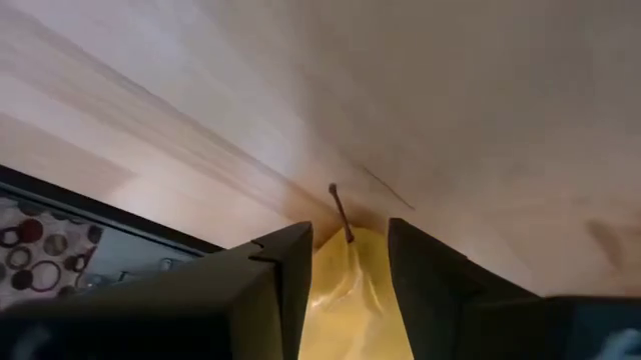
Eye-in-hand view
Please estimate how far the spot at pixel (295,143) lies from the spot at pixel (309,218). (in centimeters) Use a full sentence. As the crow flies, the spot at pixel (295,143) to the spot at pixel (309,218) is 5.1 cm.
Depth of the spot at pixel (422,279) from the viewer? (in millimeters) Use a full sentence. In camera coordinates, the spot at pixel (422,279) has a depth of 79 mm.
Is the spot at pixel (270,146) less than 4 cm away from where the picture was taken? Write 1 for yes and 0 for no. 0
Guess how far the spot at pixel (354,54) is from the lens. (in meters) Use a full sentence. Along the camera's viewing axis, the spot at pixel (354,54) is 0.064 m out.
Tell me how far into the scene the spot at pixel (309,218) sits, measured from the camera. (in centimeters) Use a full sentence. The spot at pixel (309,218) lies at roughly 13.7 cm from the camera.
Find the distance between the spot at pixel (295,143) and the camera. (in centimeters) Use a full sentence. The spot at pixel (295,143) is at a depth of 9.3 cm.
